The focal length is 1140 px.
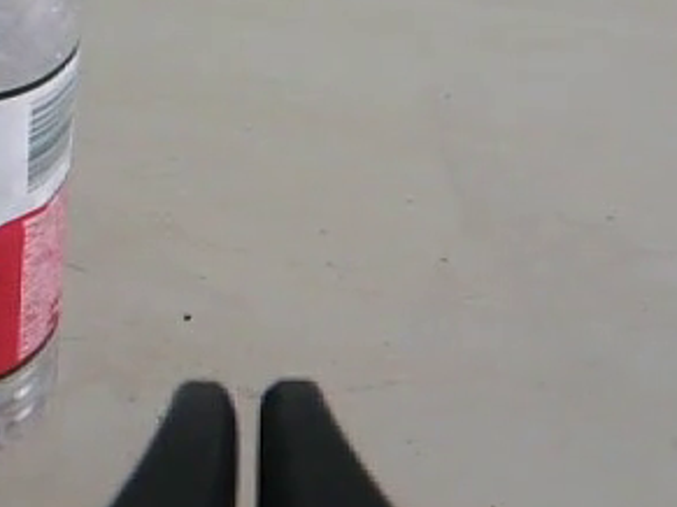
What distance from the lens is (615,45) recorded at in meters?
0.571

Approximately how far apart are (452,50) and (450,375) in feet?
0.682

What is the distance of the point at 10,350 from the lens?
29.8 cm

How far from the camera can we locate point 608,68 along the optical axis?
55.2cm

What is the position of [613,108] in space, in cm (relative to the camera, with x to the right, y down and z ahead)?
(12.4, -6.6, 52.5)

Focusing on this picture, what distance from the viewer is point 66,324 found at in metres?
0.364

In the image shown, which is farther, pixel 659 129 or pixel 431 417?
pixel 659 129

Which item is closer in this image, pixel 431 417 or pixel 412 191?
pixel 431 417

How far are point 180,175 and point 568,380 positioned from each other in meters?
0.158

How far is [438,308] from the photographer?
40.3cm

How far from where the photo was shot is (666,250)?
45.3 centimetres

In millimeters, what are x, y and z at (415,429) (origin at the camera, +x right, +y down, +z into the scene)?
(23, 54, 361)

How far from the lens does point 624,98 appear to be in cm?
53.2

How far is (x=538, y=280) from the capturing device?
42.5 cm

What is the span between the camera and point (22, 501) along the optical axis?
0.314 m

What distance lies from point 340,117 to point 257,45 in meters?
0.061

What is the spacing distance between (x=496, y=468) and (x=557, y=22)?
0.956ft

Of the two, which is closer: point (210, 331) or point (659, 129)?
point (210, 331)

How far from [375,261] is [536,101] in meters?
0.146

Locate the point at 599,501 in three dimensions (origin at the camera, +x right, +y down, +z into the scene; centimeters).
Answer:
(7.7, 7.3, 35.5)

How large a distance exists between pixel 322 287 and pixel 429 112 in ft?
0.416
